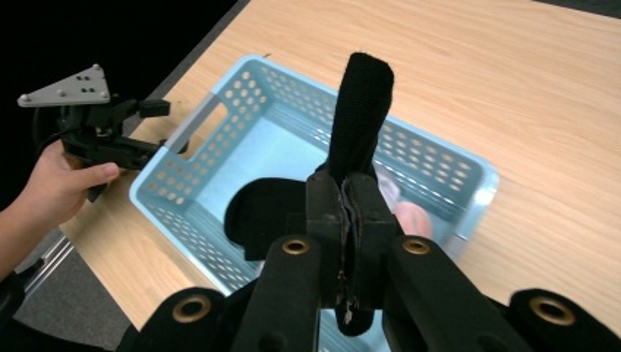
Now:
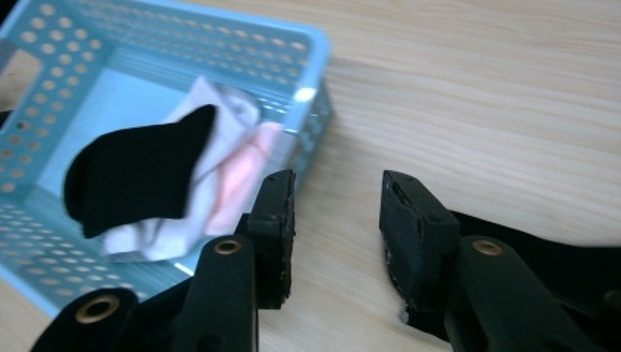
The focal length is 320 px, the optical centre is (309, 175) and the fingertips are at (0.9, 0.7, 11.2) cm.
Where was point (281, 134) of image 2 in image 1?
[452, 235]
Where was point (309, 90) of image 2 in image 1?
[479, 208]
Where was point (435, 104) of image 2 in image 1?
[551, 221]
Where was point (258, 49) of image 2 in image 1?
[423, 153]
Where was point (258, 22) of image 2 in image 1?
[438, 142]
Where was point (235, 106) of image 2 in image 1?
[381, 182]
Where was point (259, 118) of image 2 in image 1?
[399, 196]
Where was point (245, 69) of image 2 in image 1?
[395, 155]
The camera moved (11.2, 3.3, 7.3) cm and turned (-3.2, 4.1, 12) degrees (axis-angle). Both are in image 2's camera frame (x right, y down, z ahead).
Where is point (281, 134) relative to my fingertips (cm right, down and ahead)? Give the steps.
In image 1: (452, 235)
Lens distortion: small
Without the rotation = (452, 235) rotated by (3.2, -4.1, -12) degrees = (432, 188)
Disparity in x = 432 - 281 = 151 px
Pixels from centre = 432 - 309 = 123 px
Depth = (focal length * move right - pixels from centre * move ahead) / disparity = (320 * 11.2 - 123 * 7.3) / 151 = (3584 - 897.9) / 151 = 2686.1 / 151 = 17.8 cm
Right of the camera = (x - centre x) * depth / focal length = (281 - 309) * 17.8 / 320 = -1.6 cm
Down from the camera = (y - centre y) * depth / focal length = (134 - 175) * 17.8 / 320 = -2.3 cm
From the fingertips = (right, down, depth) - fingertips = (-1.6, -2.3, 17.8) - (0.9, 0.7, 11.2) = (-2.5, -3.0, 6.6) cm
Is that point where the fingertips would close? no
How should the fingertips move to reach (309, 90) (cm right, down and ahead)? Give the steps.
In image 1: (479, 208)
Lens distortion: small
Without the rotation = (479, 208) rotated by (3.2, -4.1, -12) degrees = (452, 157)
Disparity in x = 452 - 309 = 143 px
Pixels from centre = 452 - 309 = 143 px
Depth = (focal length * move right - pixels from centre * move ahead) / disparity = (320 * 11.2 - 143 * 7.3) / 143 = (3584 - 1043.9) / 143 = 2540.1 / 143 = 17.8 cm
Right of the camera = (x - centre x) * depth / focal length = (309 - 309) * 17.8 / 320 = 0.0 cm
Down from the camera = (y - centre y) * depth / focal length = (90 - 175) * 17.8 / 320 = -4.7 cm
From the fingertips = (right, down, depth) - fingertips = (0.0, -4.7, 17.8) - (0.9, 0.7, 11.2) = (-0.9, -5.4, 6.6) cm
Is that point where the fingertips would close? no
